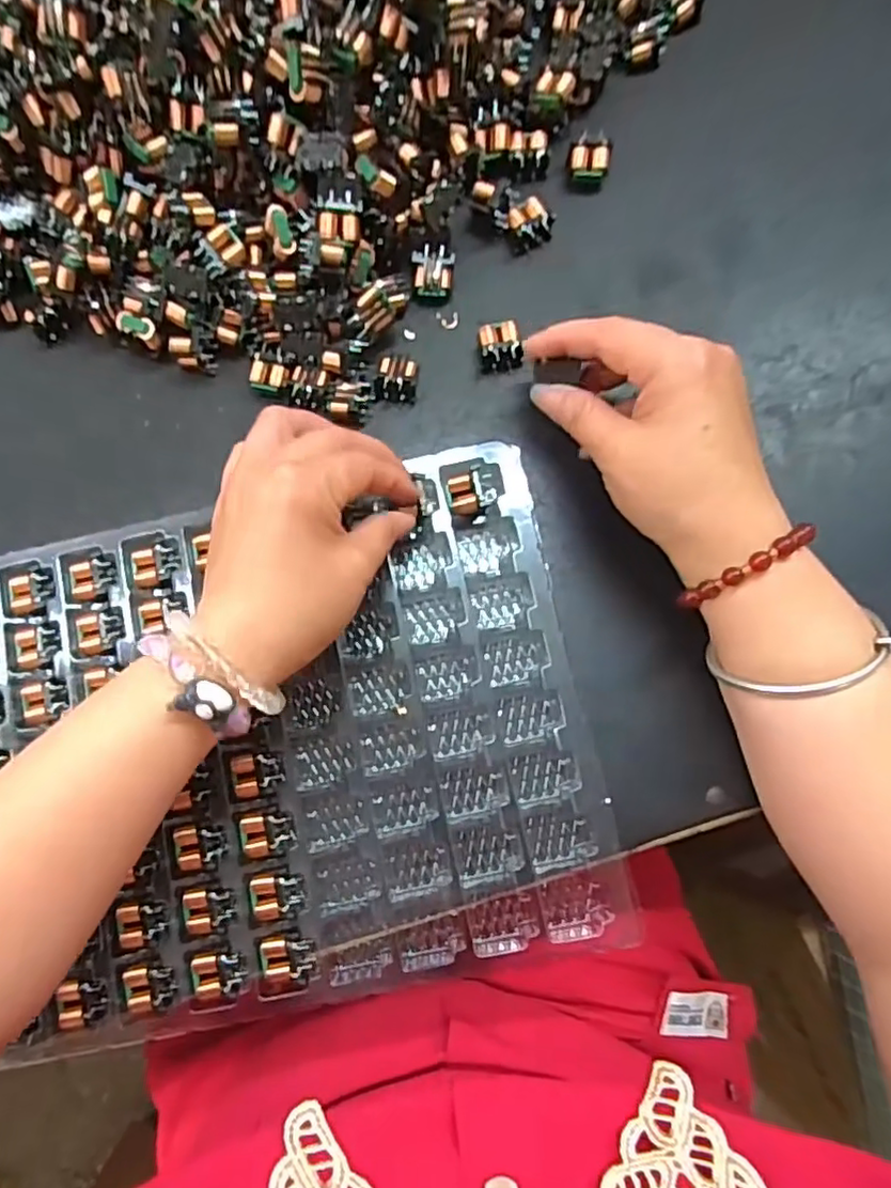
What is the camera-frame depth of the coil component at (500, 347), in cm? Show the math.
Edges: (500, 321), (500, 373)
Physical span across the view ≈ 2.6 cm
Span in pixels = 373 - 321 = 52 px
Focal length ≈ 650 px
Depth = focal length × physical span / span in pixels = 650 × 2.6 / 52 = 32.5 cm
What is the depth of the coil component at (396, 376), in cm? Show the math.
Edges: (396, 354), (396, 404)
Physical span across the view ≈ 2.6 cm
Span in pixels = 404 - 354 = 50 px
Depth = focal length × physical span / span in pixels = 650 × 2.6 / 50 = 33.8 cm
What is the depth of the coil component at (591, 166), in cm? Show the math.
Edges: (585, 133), (585, 192)
Physical span across the view ≈ 3.1 cm
Span in pixels = 192 - 133 = 59 px
Depth = focal length × physical span / span in pixels = 650 × 3.1 / 59 = 34.2 cm
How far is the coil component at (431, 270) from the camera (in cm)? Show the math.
Edges: (431, 245), (431, 305)
Physical span across the view ≈ 3.1 cm
Span in pixels = 305 - 245 = 60 px
Depth = focal length × physical span / span in pixels = 650 × 3.1 / 60 = 33.6 cm
